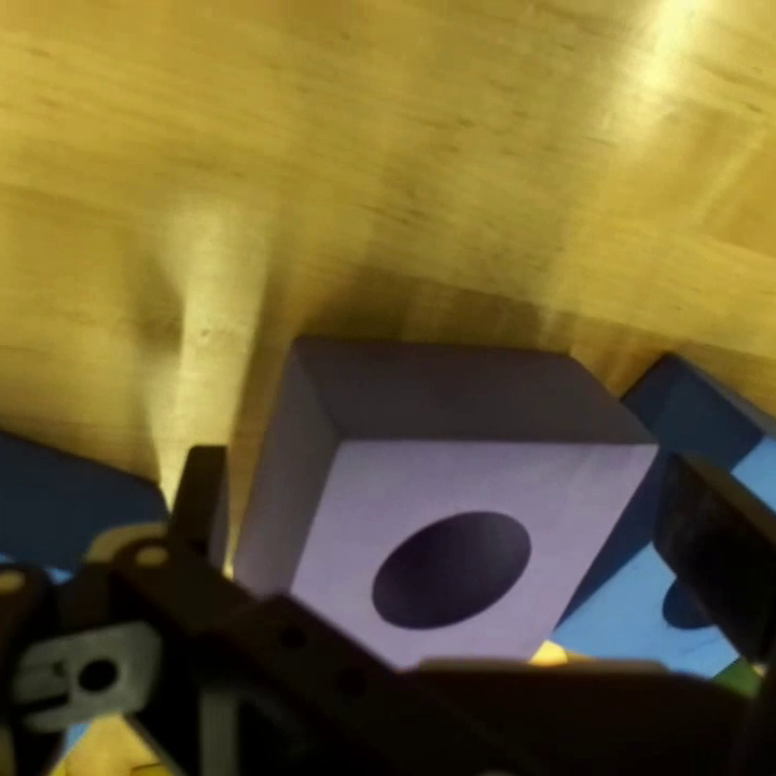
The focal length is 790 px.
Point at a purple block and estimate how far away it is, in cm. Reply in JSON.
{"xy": [472, 484], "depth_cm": 16.1}
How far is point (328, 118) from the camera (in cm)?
15.5
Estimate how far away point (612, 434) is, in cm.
16.9
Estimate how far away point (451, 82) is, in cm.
15.7
